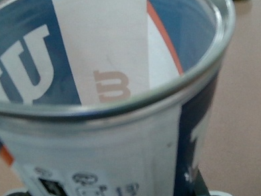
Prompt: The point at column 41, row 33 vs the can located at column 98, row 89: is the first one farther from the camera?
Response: nope

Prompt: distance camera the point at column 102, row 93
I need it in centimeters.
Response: 16.3 cm

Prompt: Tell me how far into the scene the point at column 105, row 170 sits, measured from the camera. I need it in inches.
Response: 3.1 in

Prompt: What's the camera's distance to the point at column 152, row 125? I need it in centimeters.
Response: 7.0 cm

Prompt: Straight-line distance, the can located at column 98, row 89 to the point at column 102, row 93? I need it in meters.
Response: 0.004 m

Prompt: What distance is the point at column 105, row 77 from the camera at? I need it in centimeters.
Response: 15.8 cm

